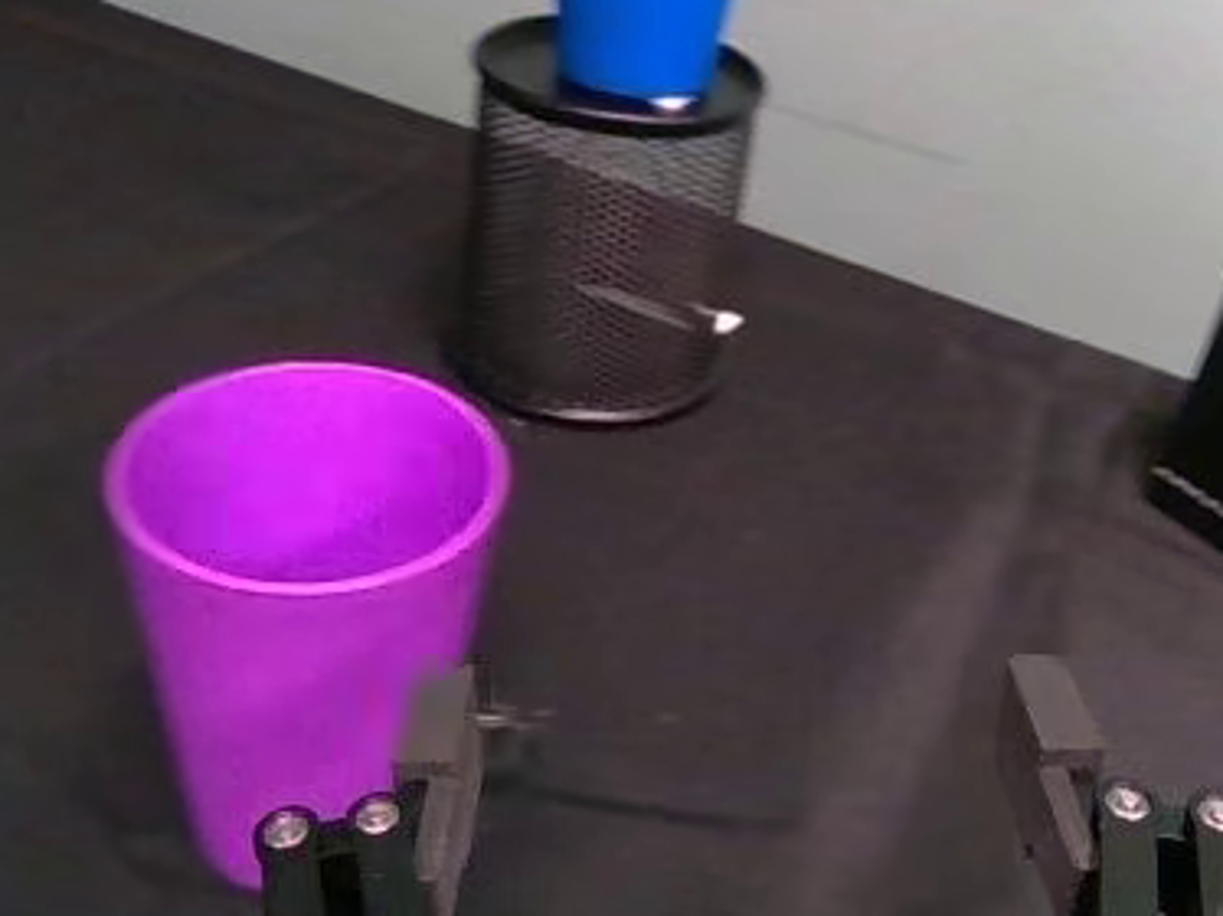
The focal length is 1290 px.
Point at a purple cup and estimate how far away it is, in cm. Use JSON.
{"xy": [302, 508], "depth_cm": 24.8}
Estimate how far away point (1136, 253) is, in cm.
71.6
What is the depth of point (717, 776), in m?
0.272
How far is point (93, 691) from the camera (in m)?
0.267
